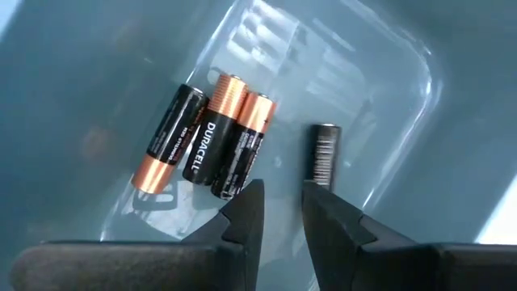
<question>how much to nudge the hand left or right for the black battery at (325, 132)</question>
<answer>19 millimeters to the right.</answer>
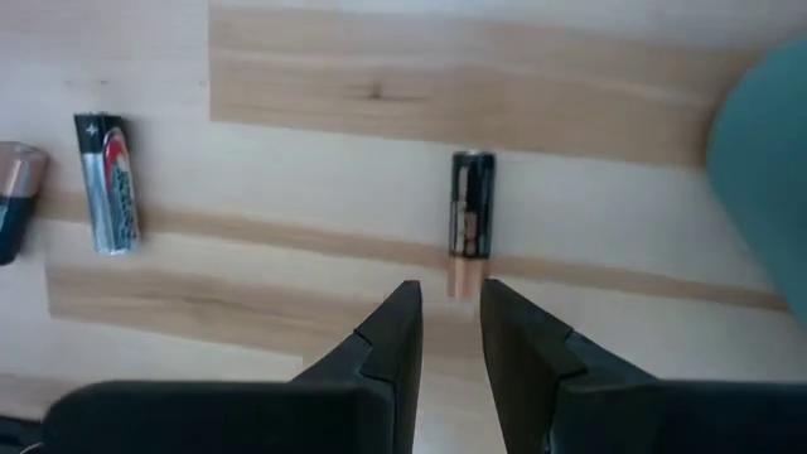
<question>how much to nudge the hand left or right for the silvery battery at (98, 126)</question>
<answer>117 millimeters to the left.</answer>
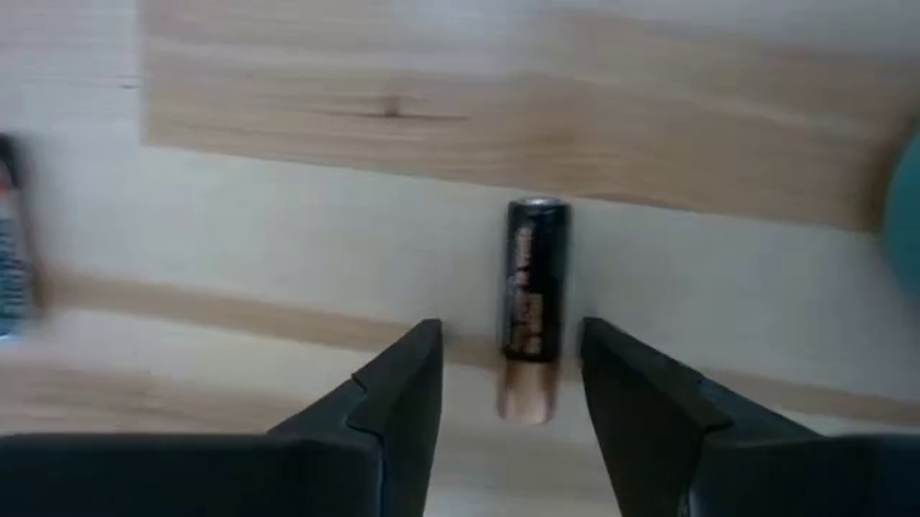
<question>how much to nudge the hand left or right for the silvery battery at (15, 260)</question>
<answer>120 millimeters to the left.</answer>
